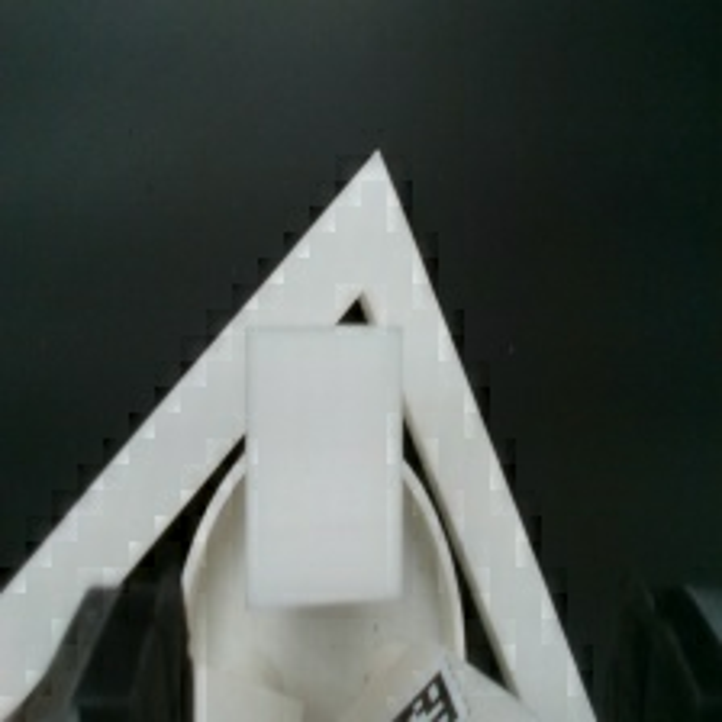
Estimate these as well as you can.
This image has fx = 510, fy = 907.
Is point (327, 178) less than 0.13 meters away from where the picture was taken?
nope
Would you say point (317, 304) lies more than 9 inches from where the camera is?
nope
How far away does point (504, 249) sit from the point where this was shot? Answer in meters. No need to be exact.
It's about 0.21 meters away.
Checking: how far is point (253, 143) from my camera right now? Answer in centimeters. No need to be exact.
Approximately 20 centimeters.
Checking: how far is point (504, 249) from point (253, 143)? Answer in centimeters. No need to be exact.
Around 11 centimeters, point to point.
